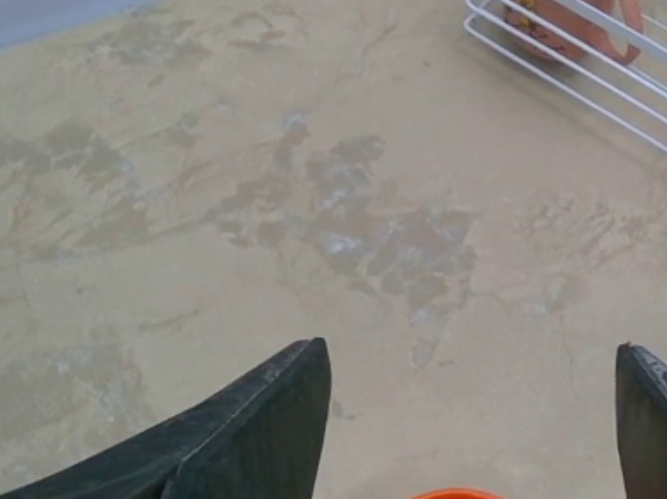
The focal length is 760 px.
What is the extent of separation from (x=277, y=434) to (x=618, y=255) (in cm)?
43.6

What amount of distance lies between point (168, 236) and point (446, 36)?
0.849 ft

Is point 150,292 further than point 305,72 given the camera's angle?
No

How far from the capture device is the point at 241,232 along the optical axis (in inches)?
19.98

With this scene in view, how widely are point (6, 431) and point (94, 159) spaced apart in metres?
0.174

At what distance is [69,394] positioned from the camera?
1.511ft

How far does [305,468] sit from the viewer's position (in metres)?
0.136

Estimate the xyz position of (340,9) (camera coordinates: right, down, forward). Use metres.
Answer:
(0.007, -0.186, 0.596)

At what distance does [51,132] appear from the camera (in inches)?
21.19

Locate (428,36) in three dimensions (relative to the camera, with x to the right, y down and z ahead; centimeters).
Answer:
(7.4, -16.7, 58.8)

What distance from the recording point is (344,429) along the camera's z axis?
44.9 cm

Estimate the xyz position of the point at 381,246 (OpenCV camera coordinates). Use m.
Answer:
(0.033, -0.002, 0.504)

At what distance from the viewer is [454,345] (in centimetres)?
47.4

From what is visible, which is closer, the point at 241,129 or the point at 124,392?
the point at 124,392

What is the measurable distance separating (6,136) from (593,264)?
39.1cm

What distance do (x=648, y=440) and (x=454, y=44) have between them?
20.32 inches

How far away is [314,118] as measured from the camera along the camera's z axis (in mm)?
549

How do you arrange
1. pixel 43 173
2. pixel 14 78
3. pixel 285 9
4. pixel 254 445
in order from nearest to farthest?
pixel 254 445 < pixel 43 173 < pixel 14 78 < pixel 285 9

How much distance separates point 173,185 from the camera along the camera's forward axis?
0.523 meters

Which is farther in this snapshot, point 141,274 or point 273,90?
point 273,90

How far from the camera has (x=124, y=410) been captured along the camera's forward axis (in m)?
0.456

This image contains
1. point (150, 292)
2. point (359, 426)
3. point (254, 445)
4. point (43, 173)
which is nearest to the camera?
point (254, 445)

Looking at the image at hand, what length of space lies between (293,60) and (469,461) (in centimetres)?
31.3
